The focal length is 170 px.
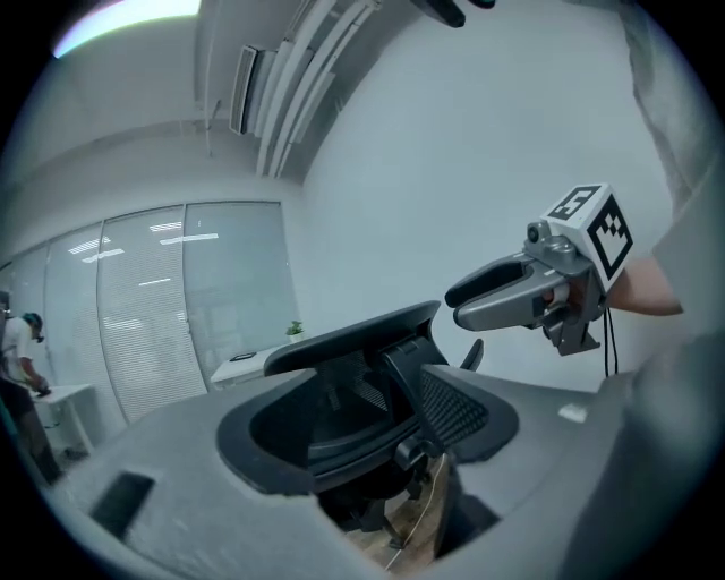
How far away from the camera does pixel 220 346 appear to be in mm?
1316

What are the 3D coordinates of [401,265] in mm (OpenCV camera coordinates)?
(191, -115, 877)

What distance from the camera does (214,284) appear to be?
4.406 feet

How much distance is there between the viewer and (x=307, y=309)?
1.834 m

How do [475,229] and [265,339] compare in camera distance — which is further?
[265,339]

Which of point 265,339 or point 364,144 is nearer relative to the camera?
point 364,144

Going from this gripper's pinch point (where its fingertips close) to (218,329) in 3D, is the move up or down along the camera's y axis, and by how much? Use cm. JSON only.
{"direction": "down", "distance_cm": 34.6}

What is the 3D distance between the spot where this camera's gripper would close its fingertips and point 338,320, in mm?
1478

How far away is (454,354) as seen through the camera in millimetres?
685

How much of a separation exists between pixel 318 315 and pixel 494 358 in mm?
1705

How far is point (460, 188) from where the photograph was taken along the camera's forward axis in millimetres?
565

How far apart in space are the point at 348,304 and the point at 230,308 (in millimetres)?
1180

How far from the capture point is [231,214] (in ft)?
4.785

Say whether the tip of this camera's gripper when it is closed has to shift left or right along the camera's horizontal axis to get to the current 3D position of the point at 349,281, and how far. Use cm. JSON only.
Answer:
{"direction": "left", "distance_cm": 12.7}

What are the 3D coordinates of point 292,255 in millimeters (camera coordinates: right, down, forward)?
(-802, -359, 1800)

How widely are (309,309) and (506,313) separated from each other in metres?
1.899

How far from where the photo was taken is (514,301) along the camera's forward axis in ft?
0.330

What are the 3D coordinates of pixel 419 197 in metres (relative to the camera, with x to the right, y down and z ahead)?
(0.254, -0.419, 0.721)

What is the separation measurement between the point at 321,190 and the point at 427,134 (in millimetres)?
1166

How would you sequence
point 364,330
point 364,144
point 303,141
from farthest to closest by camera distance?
point 303,141, point 364,144, point 364,330

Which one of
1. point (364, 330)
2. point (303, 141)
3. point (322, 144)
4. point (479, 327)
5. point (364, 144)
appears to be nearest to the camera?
point (479, 327)

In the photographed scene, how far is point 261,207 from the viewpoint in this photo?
1.640 metres

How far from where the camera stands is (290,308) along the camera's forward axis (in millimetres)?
1760

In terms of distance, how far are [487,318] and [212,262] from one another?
6.651 ft

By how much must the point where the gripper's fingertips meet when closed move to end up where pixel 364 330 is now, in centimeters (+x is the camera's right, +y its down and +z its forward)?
(-0.9, -1.0, 6.2)

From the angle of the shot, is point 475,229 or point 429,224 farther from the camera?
point 429,224

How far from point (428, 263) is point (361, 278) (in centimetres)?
52.9
